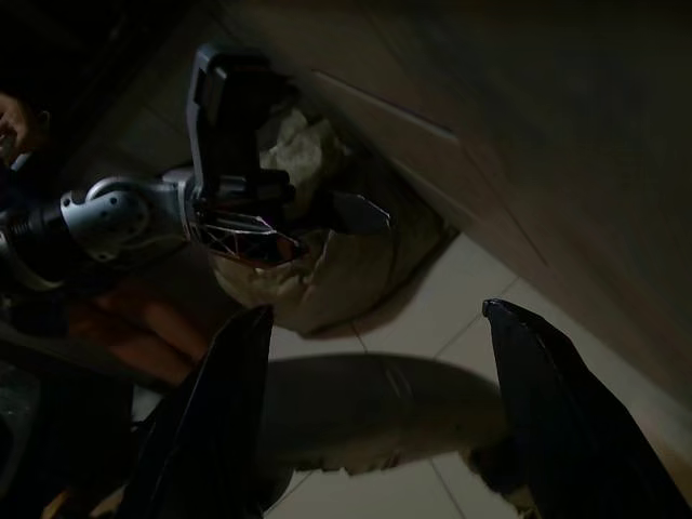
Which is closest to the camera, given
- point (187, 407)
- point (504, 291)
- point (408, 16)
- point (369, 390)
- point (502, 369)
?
point (187, 407)

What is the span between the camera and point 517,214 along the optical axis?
0.47 metres

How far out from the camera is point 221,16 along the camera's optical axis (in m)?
1.07

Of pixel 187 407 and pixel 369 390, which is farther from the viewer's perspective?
pixel 369 390

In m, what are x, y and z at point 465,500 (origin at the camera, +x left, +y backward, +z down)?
(-0.223, -0.791, 0.457)

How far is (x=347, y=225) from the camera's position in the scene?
0.29 m

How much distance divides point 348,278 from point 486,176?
1.986 ft

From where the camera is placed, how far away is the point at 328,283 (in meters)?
0.99

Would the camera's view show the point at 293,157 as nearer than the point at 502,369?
No

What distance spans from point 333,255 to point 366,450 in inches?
25.33

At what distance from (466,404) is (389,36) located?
0.32 m

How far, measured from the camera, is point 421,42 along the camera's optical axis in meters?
0.28

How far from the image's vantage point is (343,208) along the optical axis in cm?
28.4

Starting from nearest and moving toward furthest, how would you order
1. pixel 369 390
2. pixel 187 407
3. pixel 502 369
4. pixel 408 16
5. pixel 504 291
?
1. pixel 187 407
2. pixel 502 369
3. pixel 408 16
4. pixel 369 390
5. pixel 504 291

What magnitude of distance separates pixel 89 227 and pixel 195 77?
136mm

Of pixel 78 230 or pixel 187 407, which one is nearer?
pixel 187 407

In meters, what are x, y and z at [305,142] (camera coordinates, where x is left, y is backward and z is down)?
(0.080, -0.917, -0.226)

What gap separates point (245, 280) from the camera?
0.99m

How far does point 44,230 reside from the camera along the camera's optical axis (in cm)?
30.8

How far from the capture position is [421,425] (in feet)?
1.20

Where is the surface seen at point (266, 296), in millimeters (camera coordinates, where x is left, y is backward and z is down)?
(177, -1002, 107)

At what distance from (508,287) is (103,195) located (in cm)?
80.9

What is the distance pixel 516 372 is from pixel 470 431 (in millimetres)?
359
